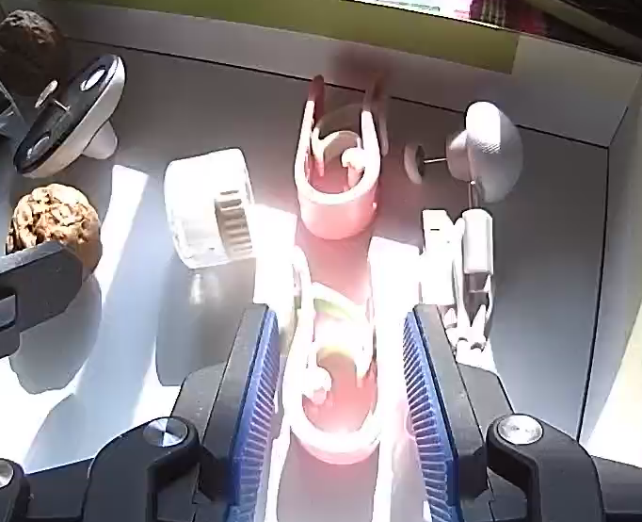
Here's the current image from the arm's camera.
### How far is the pink clip at 333,430 from me, looking through this camera?
Roughly 12.2 cm from the viewpoint.

### Given the spot at pixel 149,514 and the spot at pixel 212,70, return the one closer to the camera.
It's the spot at pixel 149,514.

### From where the camera is, is the spot at pixel 217,512 the more distant one compared to the spot at pixel 371,52? Reply YES or NO.
NO

### The spot at pixel 531,352 to the pink clip at 333,430, how far?
Looks like 5.1 cm.

### Between the spot at pixel 343,117 and the spot at pixel 129,102, which is nearer the lens?
the spot at pixel 343,117

### How far into the scene is the spot at pixel 531,352, counting from the camera?
Around 13.3 cm.

### How distant is the spot at pixel 343,117 from the spot at pixel 149,514?
About 11.4 cm.

